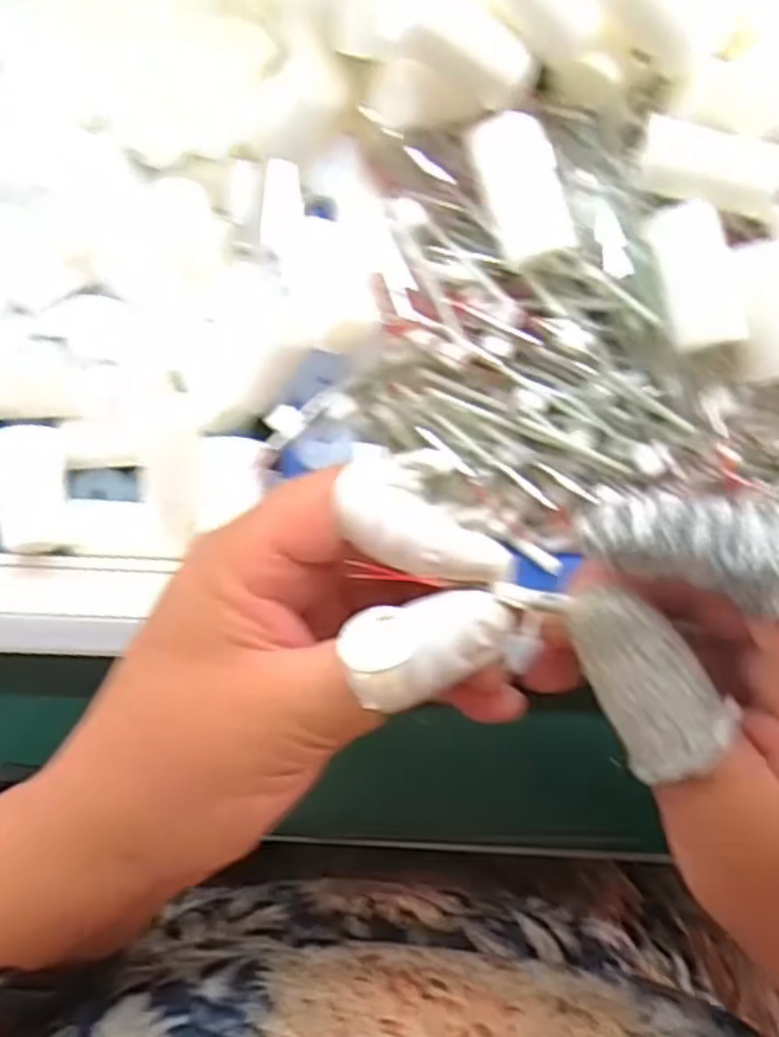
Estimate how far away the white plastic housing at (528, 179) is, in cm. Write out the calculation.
Edge pixels: (494, 116), (537, 261)
Actual size ≈ 4.6 cm
Size in the image = √((537 − 494)² + (261 − 116)²) = 151 px
Focal length ≈ 830 px
Distance = focal length × actual size ÷ size in the image = 830 × 4.6 ÷ 151 = 25.3 cm
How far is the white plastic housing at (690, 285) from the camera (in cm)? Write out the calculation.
Edge pixels: (679, 203), (714, 346)
Actual size ≈ 4.4 cm
Size in the image = √((714 − 679)² + (346 − 203)²) = 147 px
Distance = focal length × actual size ÷ size in the image = 830 × 4.4 ÷ 147 = 24.8 cm
